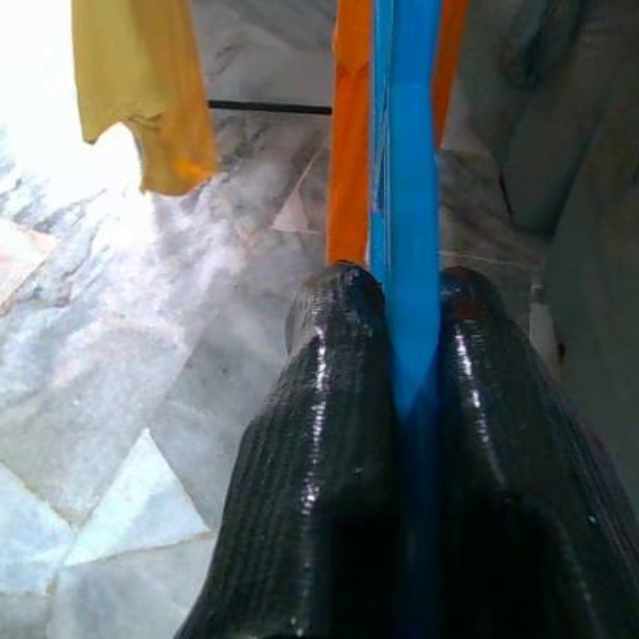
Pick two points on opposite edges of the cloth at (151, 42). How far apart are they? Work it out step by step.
Real size ≈ 14.8 cm
Edges: (74, 57), (194, 35)
Size in pixels = √((194 − 74)² + (57 − 35)²) = 122 px
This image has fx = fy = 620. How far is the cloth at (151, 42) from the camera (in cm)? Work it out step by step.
Depth = focal length × real size / size in pixels = 620 × 14.8 / 122 = 75.2 cm
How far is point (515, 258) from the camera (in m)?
1.105
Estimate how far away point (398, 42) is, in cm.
8.0
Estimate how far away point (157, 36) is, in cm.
73.3
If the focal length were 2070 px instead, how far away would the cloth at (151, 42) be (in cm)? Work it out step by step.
Depth = focal length × real size / size in pixels = 2070 × 14.8 / 122 = 251.1 cm
